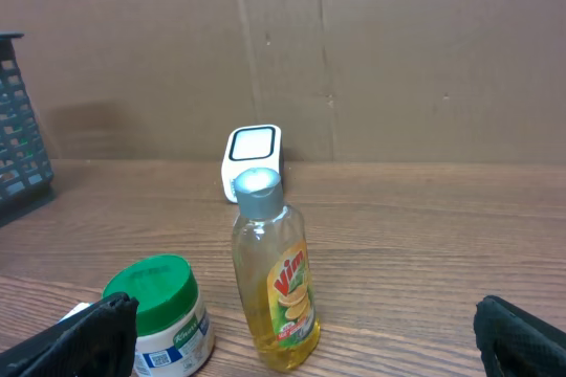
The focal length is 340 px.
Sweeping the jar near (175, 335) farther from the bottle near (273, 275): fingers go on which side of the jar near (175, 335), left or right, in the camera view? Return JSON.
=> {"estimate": "right"}
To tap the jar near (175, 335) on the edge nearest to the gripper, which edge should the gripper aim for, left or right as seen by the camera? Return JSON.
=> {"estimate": "right"}
